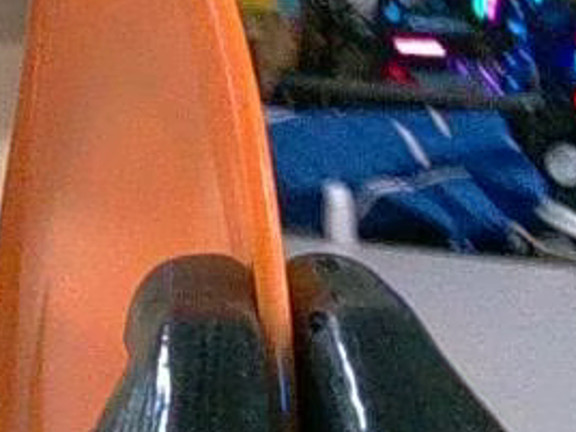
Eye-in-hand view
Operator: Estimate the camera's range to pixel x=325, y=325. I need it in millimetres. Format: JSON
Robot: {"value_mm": 76}
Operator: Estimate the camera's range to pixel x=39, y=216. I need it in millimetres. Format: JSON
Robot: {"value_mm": 205}
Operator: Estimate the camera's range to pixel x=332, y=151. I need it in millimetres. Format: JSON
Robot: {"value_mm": 884}
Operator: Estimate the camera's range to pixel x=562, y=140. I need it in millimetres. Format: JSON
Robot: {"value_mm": 1109}
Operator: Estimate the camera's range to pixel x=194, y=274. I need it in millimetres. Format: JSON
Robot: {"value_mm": 82}
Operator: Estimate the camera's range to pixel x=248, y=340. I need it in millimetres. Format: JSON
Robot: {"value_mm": 72}
